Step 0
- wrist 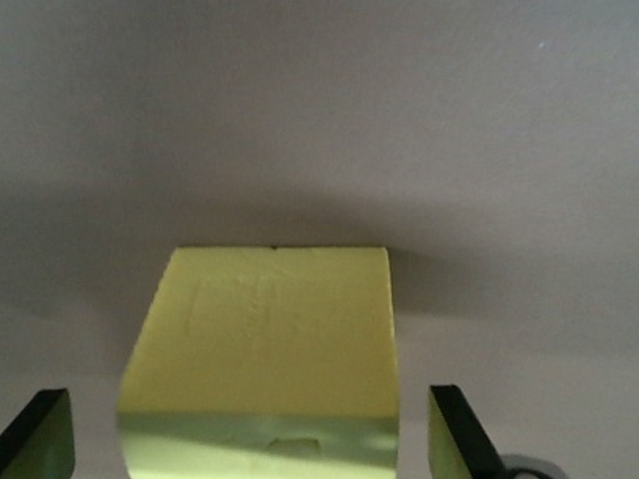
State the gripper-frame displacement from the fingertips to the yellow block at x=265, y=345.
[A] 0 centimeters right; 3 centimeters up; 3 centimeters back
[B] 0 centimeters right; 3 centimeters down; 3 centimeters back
A
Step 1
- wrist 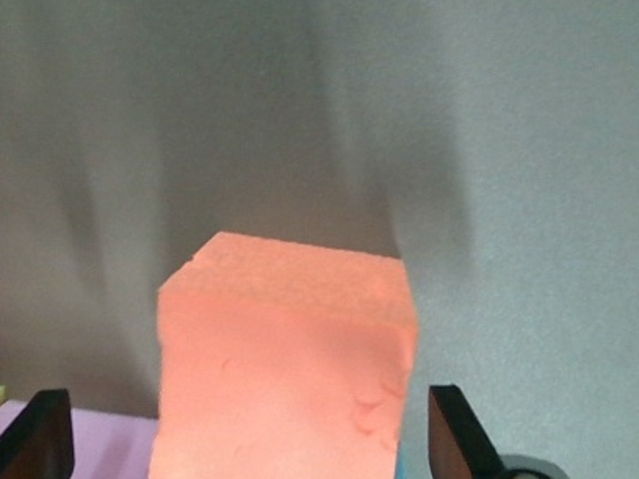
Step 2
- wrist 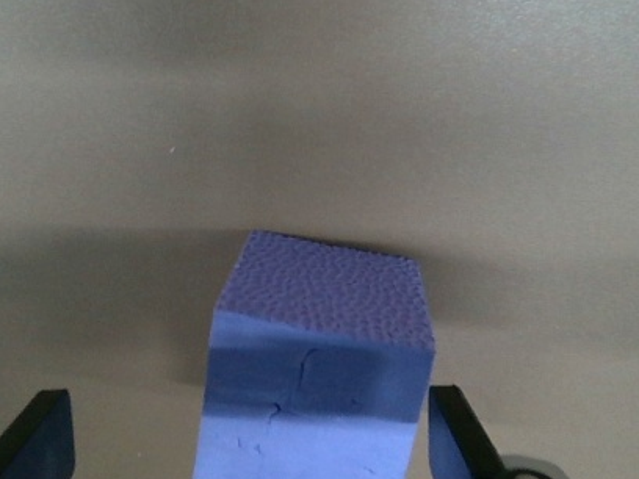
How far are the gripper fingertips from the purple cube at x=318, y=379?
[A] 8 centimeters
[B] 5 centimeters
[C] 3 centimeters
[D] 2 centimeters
D
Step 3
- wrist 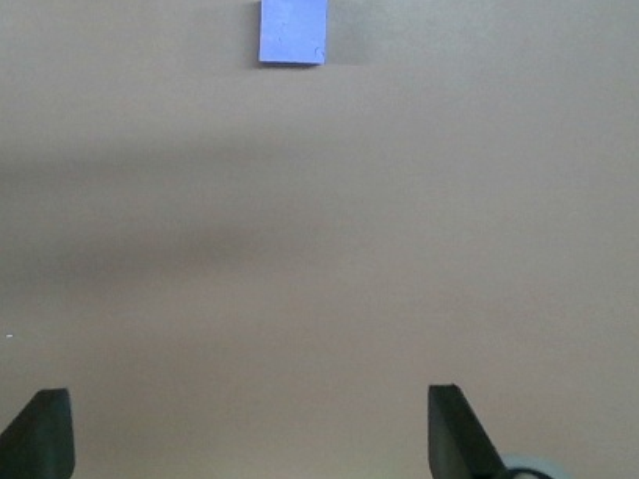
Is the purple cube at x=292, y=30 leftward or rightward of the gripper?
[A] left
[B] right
B
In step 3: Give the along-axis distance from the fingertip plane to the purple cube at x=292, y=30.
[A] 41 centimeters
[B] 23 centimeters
A
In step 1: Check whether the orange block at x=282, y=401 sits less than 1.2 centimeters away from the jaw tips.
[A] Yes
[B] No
B
